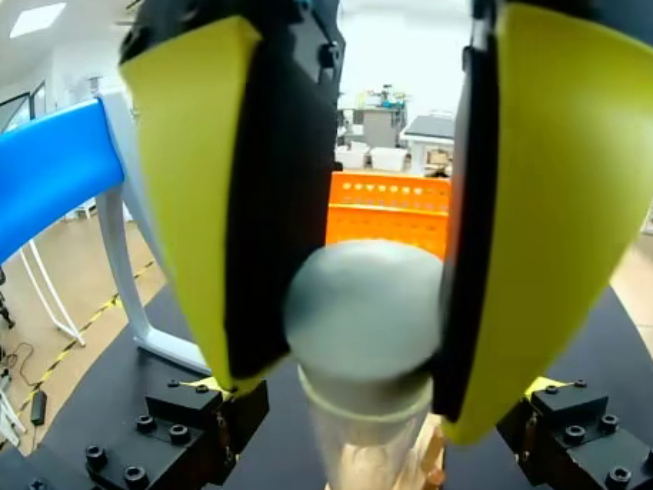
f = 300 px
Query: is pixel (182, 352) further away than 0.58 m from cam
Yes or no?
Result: No
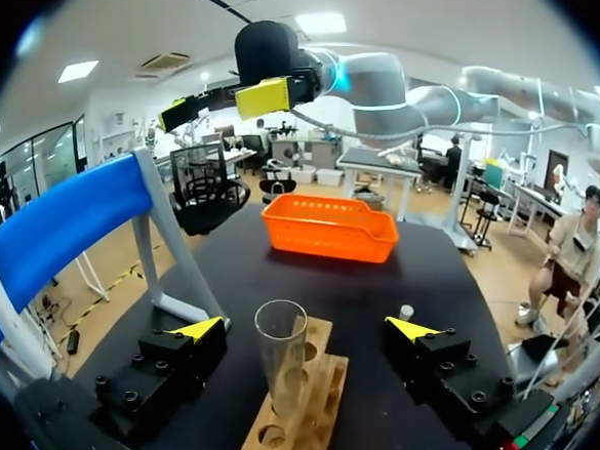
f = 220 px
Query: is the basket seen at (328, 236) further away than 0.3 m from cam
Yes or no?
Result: Yes
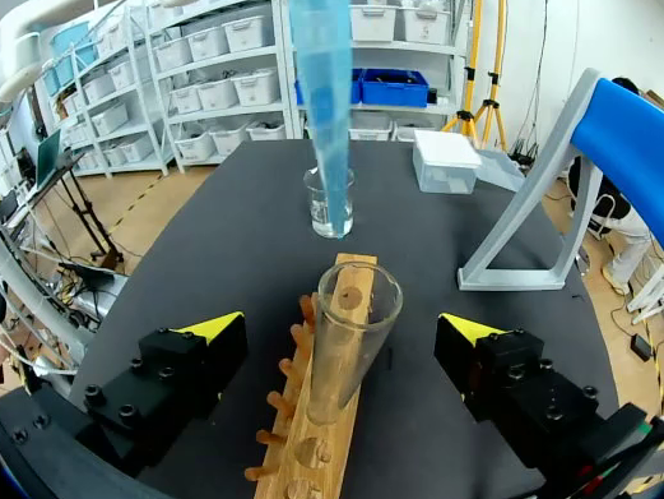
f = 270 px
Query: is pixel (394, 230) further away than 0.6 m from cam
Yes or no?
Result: No
